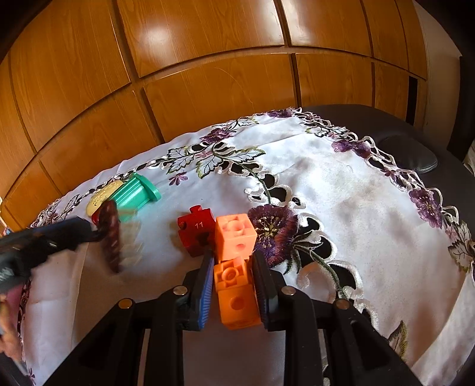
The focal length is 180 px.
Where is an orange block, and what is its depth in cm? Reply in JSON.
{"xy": [234, 235], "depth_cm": 10.1}
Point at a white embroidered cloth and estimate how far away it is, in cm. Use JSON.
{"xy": [380, 232], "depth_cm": 11.4}
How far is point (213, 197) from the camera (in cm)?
19.4
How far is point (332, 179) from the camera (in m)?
0.173
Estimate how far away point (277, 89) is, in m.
0.396
